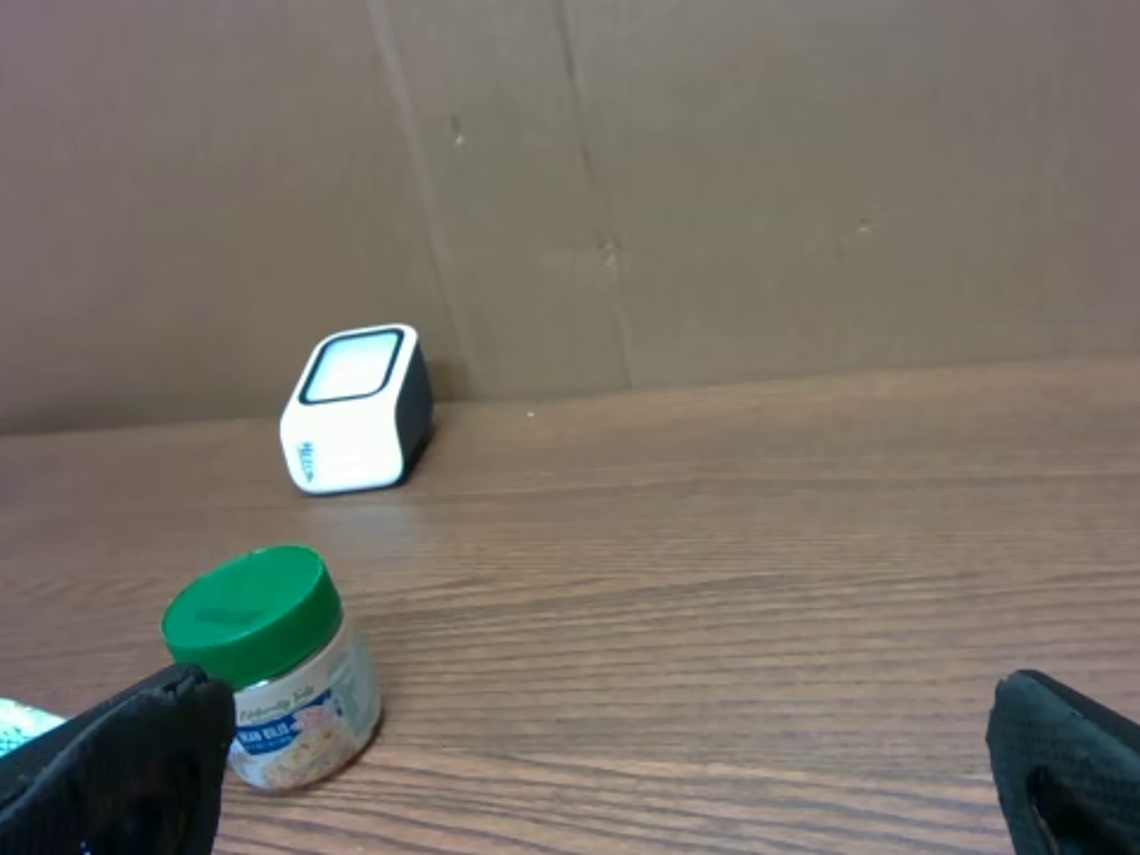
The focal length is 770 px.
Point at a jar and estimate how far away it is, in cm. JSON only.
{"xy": [260, 628], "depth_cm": 29.4}
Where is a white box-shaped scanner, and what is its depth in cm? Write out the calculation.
Position in the image: (355, 428)
Edges: (281, 418), (432, 400)
Apparent size = √((432 - 281)² + (418 - 400)²) = 152 px
True size ≈ 11.3 cm
Depth = focal length · true size / apparent size = 770 · 11.3 / 152 = 57.2 cm
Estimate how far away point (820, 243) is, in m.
0.573
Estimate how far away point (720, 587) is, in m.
0.400
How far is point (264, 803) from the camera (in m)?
0.324
